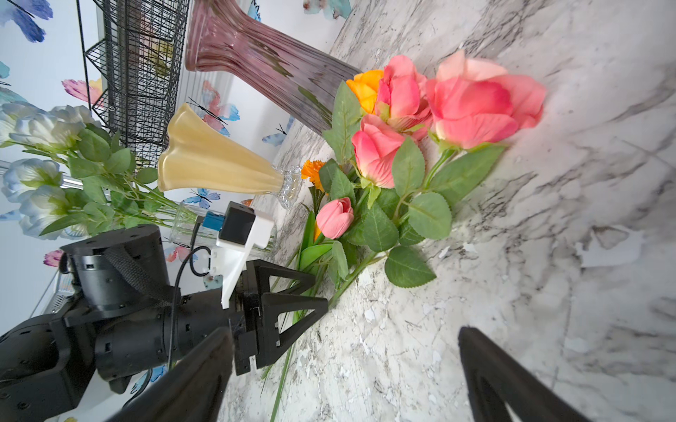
If something struck the yellow vase @ [202, 160] on its left as seen in the photo, would the yellow vase @ [202, 160] move toward the edge or the middle of the frame?
(1) the edge (2) the middle
(2)
If the robot's rightward approach in the camera view was meant to end in line with the yellow vase @ [202, 160], which error did it make, stopped short or overshot?
(1) stopped short (2) overshot
(2)
Ranking the objects by how close they appear to the image's bottom edge, closest first, does the yellow vase @ [202, 160] rank above the purple vase @ [296, 75]?
(1) no (2) yes
(2)
